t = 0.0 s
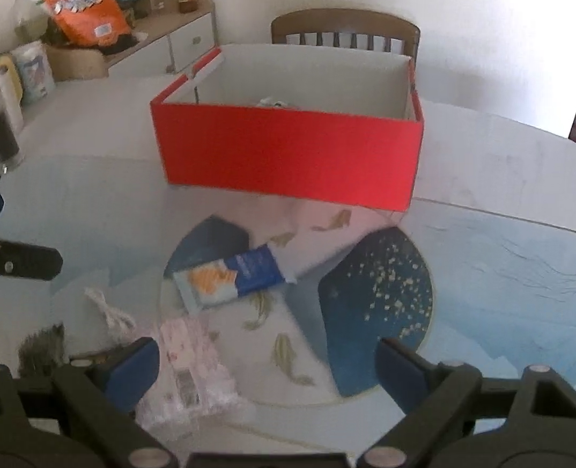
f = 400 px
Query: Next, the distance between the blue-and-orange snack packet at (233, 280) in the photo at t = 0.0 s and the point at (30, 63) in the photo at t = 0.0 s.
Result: ~73.8 centimetres
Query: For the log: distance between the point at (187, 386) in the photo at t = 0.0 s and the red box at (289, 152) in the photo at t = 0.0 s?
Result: ~24.5 centimetres
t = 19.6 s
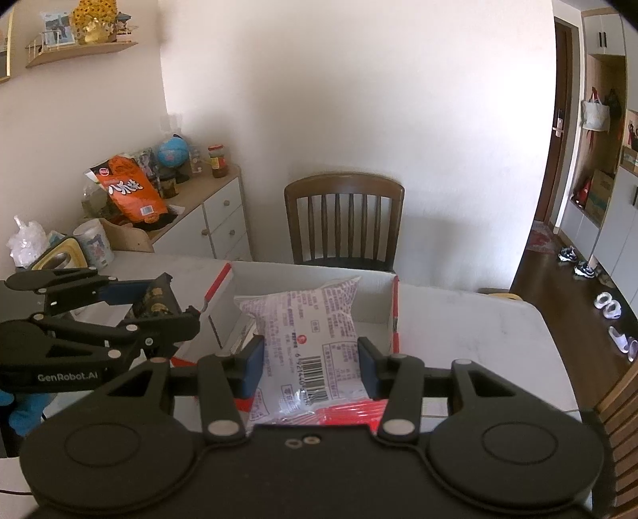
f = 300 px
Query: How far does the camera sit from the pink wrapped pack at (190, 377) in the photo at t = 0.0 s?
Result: ~24.0 centimetres
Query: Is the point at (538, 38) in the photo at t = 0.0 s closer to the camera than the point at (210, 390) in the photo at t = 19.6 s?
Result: no
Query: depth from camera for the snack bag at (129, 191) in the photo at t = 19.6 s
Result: ~68.3 centimetres
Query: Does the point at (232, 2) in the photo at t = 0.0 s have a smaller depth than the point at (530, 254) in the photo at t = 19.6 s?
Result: yes
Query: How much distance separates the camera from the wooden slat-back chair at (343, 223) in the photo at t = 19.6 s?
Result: ~119.1 centimetres
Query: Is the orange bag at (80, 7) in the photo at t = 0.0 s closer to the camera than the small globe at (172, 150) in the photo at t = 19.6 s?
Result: yes
